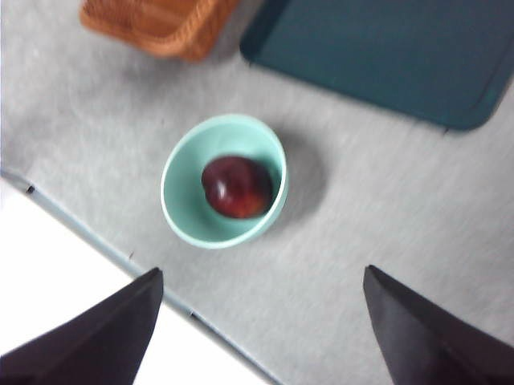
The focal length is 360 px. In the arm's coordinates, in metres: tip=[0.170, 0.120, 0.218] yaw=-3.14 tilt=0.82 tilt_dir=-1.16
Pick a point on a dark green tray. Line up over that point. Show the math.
Dark green tray: pixel (432, 60)
Going straight down, the gripper lands at: (358, 310)
Error right in the image ~ 0.085 m
Error up in the image ~ 0.216 m
Image right, in the arm's axes = (cos(yaw), sin(yaw)) = (cos(-3.14), sin(-3.14)) = (-1.000, -0.002)
Image up, in the arm's axes = (-sin(yaw), cos(yaw)) = (0.002, -1.000)
Move = error right * image right + error up * image up = 0.085 * (-1.000, -0.002) + 0.216 * (0.002, -1.000) = (-0.085, -0.216) m
Target = tip + move = (0.170, 0.120) + (-0.085, -0.216) = (0.085, -0.096) m
Length of the move = sqrt((-0.085)**2 + (-0.216)**2) = 0.232 m
Lined up before moving (within 0.02 m)? 0.232 >= 0.02, so no
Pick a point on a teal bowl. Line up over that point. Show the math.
Teal bowl: pixel (242, 135)
Going straight down, the gripper lands at: (358, 310)
Error right in the image ~ -0.087 m
Error up in the image ~ 0.154 m
Image right, in the arm's axes = (cos(yaw), sin(yaw)) = (cos(-3.14), sin(-3.14)) = (-1.000, -0.002)
Image up, in the arm's axes = (-sin(yaw), cos(yaw)) = (0.002, -1.000)
Move = error right * image right + error up * image up = -0.087 * (-1.000, -0.002) + 0.154 * (0.002, -1.000) = (0.087, -0.154) m
Target = tip + move = (0.170, 0.120) + (0.087, -0.154) = (0.257, -0.034) m
Length of the move = sqrt(0.087**2 + (-0.154)**2) = 0.177 m
Lined up before moving (within 0.02 m)? 0.177 >= 0.02, so no
